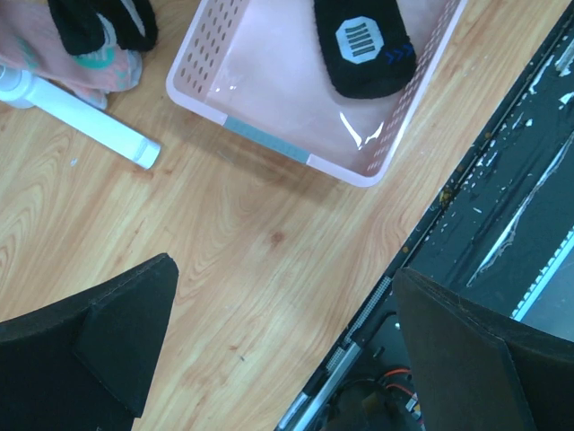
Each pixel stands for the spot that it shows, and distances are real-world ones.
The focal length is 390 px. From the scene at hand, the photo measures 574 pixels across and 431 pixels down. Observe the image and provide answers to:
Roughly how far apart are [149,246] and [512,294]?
0.394 meters

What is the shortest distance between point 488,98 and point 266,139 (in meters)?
0.243

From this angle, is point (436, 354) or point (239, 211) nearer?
point (436, 354)

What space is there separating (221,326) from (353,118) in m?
0.267

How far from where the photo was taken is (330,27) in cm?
40.0

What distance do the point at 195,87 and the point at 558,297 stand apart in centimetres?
43.2

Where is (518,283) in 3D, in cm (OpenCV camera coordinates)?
(24.2, 7.1, 40.3)

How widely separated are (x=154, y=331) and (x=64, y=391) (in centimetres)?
5.2

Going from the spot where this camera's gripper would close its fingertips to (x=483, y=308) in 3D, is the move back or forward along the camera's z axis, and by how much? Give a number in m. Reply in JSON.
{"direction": "back", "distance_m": 0.051}

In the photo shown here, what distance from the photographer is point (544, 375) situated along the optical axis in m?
0.062

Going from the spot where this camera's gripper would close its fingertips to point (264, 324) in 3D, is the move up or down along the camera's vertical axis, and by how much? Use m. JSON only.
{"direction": "down", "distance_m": 0.100}

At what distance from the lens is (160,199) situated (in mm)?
429

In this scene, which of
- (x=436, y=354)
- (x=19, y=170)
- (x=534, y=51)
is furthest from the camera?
(x=19, y=170)

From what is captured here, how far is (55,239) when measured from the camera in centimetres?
43.7

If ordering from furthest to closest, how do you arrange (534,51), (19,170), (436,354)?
(19,170) → (534,51) → (436,354)

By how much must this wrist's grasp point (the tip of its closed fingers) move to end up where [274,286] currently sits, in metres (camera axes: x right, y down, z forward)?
(-0.011, 0.058, 0.273)

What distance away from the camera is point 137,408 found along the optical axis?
0.114 meters

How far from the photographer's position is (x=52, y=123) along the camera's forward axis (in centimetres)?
43.5

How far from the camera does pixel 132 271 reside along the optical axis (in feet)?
0.403

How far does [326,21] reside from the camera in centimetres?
40.1

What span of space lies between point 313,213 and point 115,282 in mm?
318

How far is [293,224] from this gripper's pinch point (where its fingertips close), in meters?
0.271

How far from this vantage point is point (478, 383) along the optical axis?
0.082 m

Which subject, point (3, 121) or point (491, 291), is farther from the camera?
point (3, 121)

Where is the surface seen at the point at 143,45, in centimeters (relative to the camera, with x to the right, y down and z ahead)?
(-14.0, -16.5, 37.5)

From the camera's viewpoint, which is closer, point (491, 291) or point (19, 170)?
point (491, 291)

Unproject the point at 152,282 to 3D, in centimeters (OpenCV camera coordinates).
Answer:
(-4.4, 2.2, 12.5)
